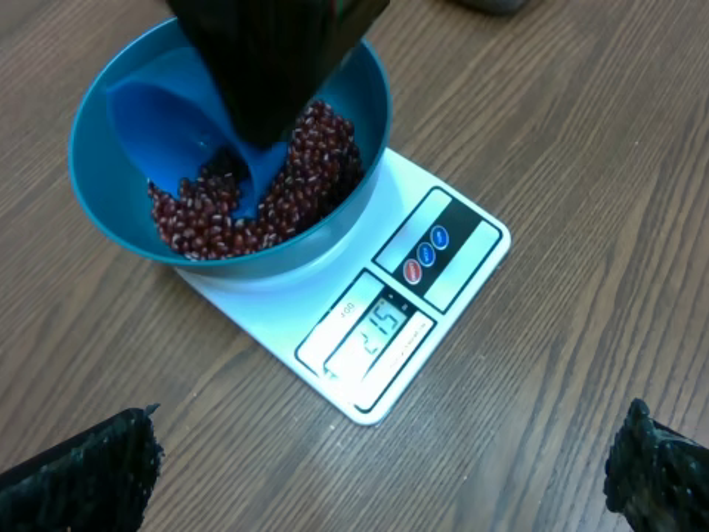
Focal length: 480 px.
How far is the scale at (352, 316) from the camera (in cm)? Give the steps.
True size ≈ 15.0 cm
Opposite edges: (272, 354), (424, 171)
Apparent size = sqrt((424 - 272)^2 + (354 - 171)^2) = 238 px
Distance = focal length * true size / apparent size = 480 * 15.0 / 238 = 30.3 cm
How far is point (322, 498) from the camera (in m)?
0.26
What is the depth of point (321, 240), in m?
0.23
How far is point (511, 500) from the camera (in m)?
0.26
